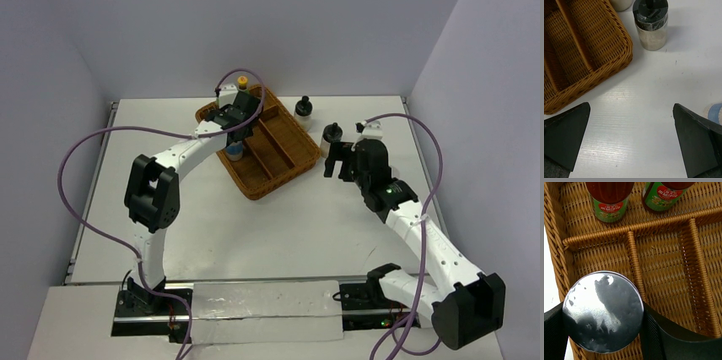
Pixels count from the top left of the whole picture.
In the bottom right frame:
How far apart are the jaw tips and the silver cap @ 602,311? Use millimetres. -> approx. 40 millimetres
